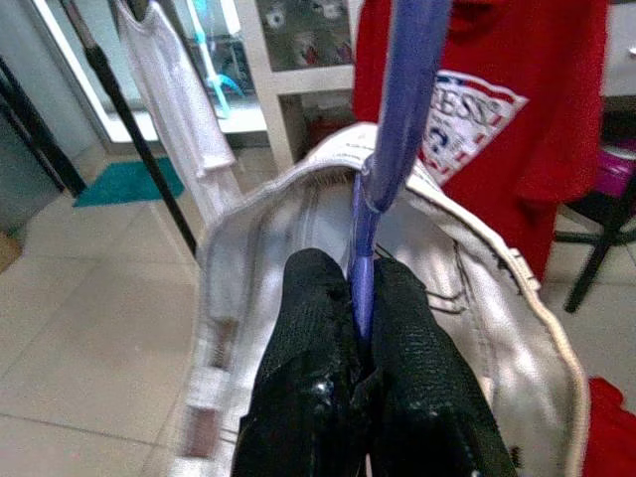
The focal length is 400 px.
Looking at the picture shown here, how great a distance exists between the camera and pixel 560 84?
43.4 centimetres

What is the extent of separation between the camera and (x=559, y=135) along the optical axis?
0.458 m

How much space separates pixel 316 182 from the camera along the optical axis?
0.115 meters

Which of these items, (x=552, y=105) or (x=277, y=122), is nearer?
(x=552, y=105)

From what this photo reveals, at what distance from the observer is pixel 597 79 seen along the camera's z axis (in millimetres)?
405

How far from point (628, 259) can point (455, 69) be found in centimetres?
83.7

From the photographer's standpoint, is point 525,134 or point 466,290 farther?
point 525,134

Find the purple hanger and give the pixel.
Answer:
(397, 128)

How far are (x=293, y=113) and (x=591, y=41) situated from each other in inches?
37.62

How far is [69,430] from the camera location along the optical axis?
37.08 inches

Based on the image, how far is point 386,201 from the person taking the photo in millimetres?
66

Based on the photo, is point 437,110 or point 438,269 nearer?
point 438,269

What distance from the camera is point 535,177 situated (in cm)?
50.5

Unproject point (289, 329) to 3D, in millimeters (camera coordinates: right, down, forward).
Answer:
(-5, 16, 66)

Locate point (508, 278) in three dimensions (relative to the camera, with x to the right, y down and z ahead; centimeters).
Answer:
(4.9, 1.1, 10.1)

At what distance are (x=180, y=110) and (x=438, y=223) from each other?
568mm

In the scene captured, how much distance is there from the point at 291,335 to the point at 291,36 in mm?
1141

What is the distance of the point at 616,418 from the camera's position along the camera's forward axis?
75.2cm
